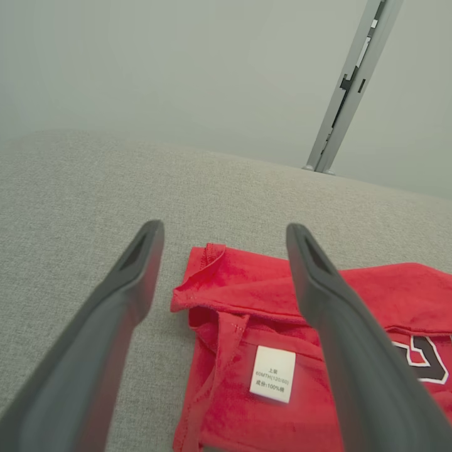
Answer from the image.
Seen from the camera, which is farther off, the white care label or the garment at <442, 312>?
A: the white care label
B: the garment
B: the garment
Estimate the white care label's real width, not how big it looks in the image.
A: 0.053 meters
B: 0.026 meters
B: 0.026 meters
